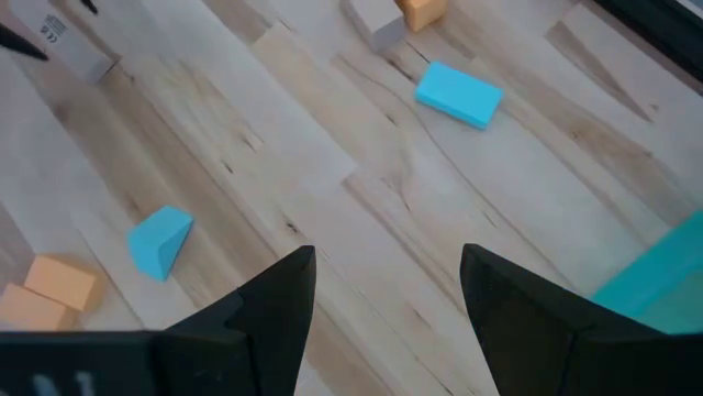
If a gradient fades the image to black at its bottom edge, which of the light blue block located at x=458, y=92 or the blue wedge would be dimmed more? the blue wedge
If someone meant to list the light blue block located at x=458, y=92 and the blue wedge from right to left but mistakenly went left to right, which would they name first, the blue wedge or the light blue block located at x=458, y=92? the blue wedge
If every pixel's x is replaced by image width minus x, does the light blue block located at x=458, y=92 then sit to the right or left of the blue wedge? left
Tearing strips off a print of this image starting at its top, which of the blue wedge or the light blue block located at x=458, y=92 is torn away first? the light blue block
